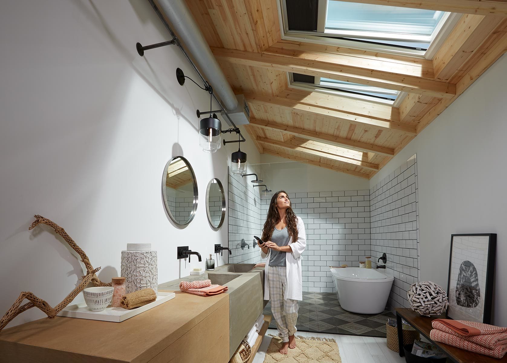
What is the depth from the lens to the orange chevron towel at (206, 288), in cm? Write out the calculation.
Edge pixels: (180, 290), (227, 286)
Physical size parallel to the image plane ≈ 29.2 cm
Apparent size = √((227 − 180)² + (290 − 286)²) = 47 px
Focal length ≈ 310 px
Distance from the camera = focal length × physical size / apparent size = 310 × 29.2 / 47 = 192.6 cm
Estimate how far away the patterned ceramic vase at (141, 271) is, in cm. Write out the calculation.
Edge pixels: (138, 243), (138, 290)
Physical size parallel to the image plane ≈ 24.1 cm
Apparent size = 290 − 243 = 47 px
Distance from the camera = focal length × physical size / apparent size = 310 × 24.1 / 47 = 159.0 cm
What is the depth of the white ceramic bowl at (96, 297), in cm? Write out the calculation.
Edge pixels: (82, 292), (113, 292)
Physical size parallel to the image plane ≈ 13.2 cm
Apparent size = 113 − 82 = 31 px
Distance from the camera = focal length × physical size / apparent size = 310 × 13.2 / 31 = 132.0 cm
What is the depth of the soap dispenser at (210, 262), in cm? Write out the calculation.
Edge pixels: (210, 254), (210, 270)
Physical size parallel to the image plane ≈ 16.9 cm
Apparent size = 270 − 254 = 16 px
Distance from the camera = focal length × physical size / apparent size = 310 × 16.9 / 16 = 327.4 cm
